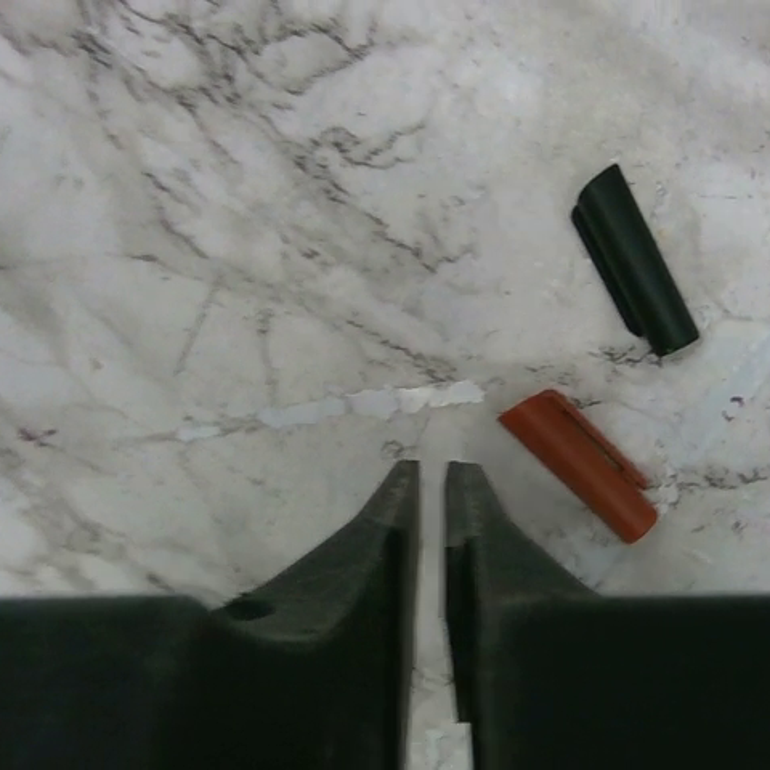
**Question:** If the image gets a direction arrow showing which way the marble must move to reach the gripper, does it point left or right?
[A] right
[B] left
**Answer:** A

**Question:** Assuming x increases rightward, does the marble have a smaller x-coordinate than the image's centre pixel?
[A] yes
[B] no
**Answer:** A

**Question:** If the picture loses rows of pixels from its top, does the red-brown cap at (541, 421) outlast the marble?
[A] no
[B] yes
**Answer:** B

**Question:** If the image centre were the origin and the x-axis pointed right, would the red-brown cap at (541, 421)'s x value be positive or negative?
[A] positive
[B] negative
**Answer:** A

